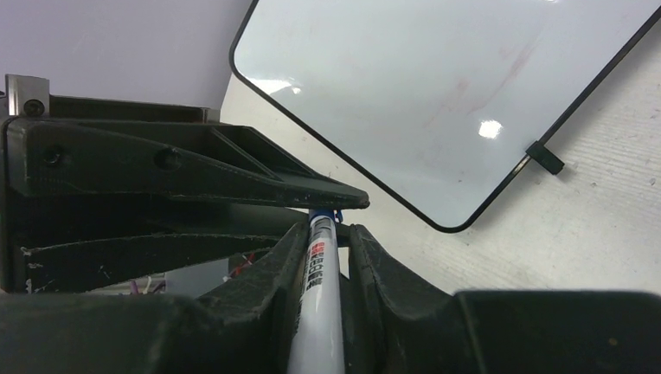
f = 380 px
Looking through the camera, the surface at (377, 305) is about 2.8 in away.
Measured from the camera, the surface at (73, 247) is 5.0 in away.
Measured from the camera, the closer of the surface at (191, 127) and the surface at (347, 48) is the surface at (191, 127).
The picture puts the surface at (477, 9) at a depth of 12.0 in.
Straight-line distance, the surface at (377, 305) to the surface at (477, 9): 12.2 in.
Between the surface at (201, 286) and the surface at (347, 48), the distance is 19.3 in.
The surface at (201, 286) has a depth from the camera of 25.7 in.
